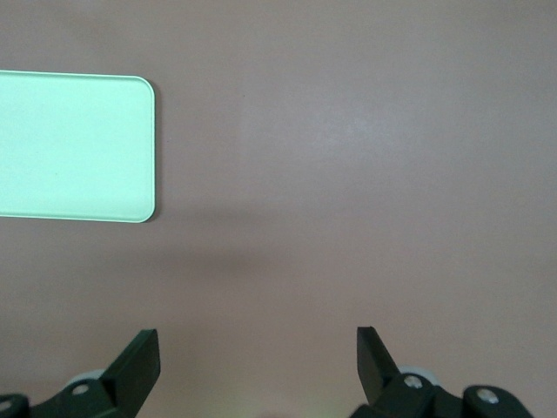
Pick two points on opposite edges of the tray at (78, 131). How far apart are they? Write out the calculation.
Real size ≈ 26.7 cm
Edge pixels: (77, 74), (77, 219)
Size in the image = 219 - 74 = 145 px
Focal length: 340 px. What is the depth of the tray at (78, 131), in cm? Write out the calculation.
Depth = focal length · real size / size in the image = 340 · 26.7 / 145 = 62.6 cm
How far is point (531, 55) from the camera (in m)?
0.585
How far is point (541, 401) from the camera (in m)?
0.670
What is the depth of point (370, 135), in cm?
61.0
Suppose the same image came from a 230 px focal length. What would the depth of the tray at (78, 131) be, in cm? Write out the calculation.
Depth = focal length · real size / size in the image = 230 · 26.7 / 145 = 42.4 cm
